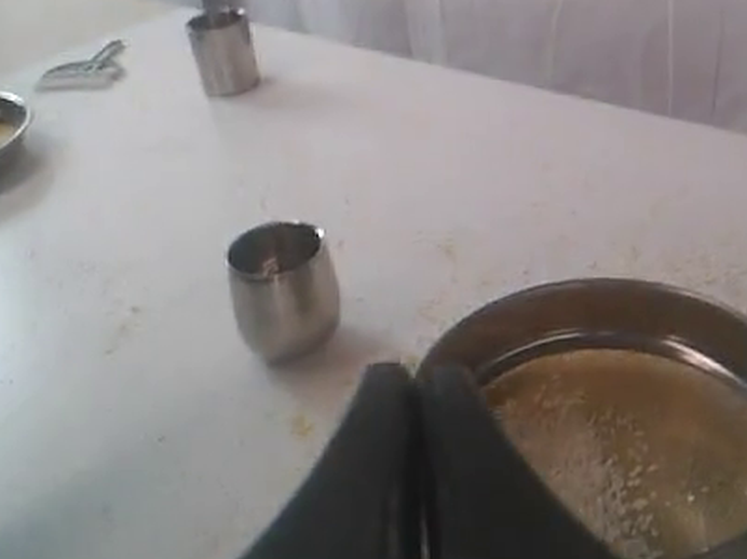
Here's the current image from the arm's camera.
To fit around the small steel cup at 278,265, the fingers should spread 66 millimeters.
The camera is separated from the small steel cup at 278,265 by 616 millimeters.
